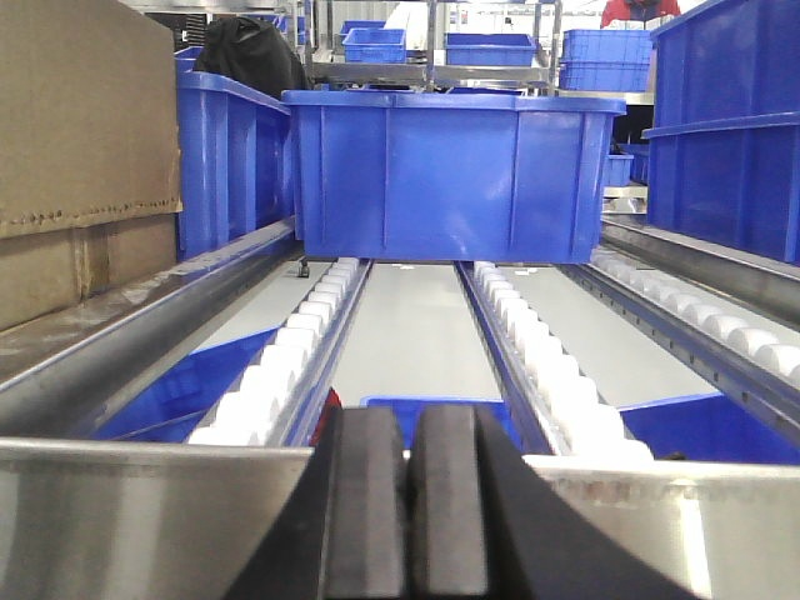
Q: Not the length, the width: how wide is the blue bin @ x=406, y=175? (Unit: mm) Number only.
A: 173
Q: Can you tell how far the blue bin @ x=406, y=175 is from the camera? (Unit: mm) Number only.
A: 664
